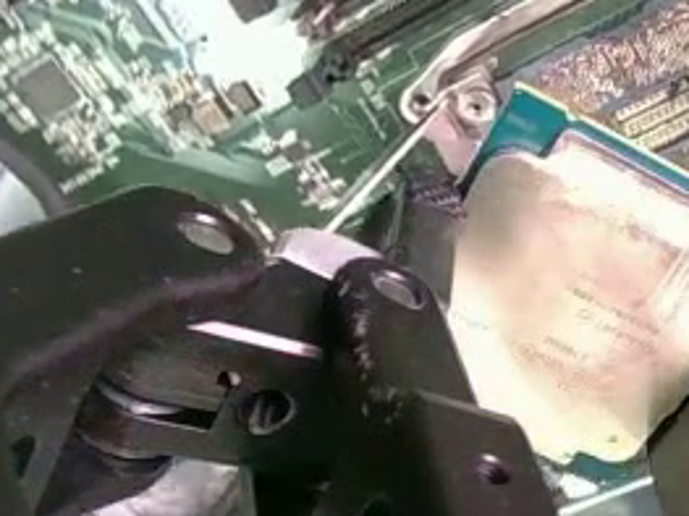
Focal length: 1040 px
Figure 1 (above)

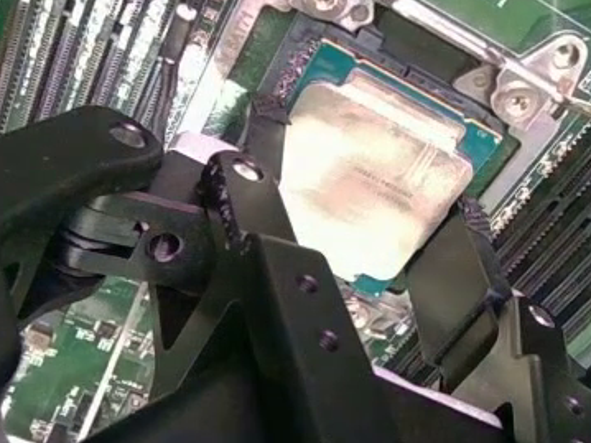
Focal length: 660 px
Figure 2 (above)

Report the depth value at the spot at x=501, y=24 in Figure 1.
About 23.0 cm.

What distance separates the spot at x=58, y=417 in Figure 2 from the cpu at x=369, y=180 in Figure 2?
Looks like 13.7 cm.

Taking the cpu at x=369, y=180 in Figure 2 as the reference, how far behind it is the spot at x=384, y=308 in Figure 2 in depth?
Close to 3.0 cm.

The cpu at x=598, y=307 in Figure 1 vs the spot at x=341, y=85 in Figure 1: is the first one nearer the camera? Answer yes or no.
yes

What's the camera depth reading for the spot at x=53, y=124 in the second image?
About 9.8 cm.

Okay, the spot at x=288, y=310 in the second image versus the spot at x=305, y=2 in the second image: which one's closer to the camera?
Going with the spot at x=288, y=310 in the second image.

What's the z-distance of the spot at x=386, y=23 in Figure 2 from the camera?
It's 13.4 cm away.

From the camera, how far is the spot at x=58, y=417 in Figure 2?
About 21.3 cm from the camera.

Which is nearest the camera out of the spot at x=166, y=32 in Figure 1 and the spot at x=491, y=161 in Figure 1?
That would be the spot at x=491, y=161 in Figure 1.

